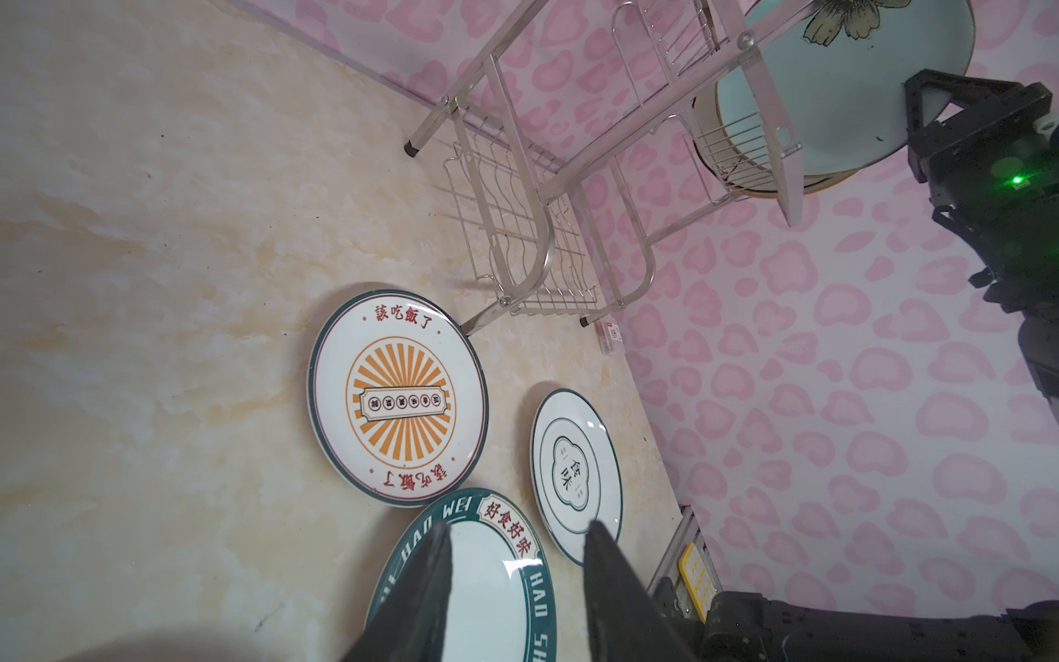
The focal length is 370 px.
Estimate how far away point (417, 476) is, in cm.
31.3
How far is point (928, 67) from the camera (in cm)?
34.4
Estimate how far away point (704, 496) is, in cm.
75.6
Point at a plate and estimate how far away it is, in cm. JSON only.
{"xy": [399, 398], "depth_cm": 33.0}
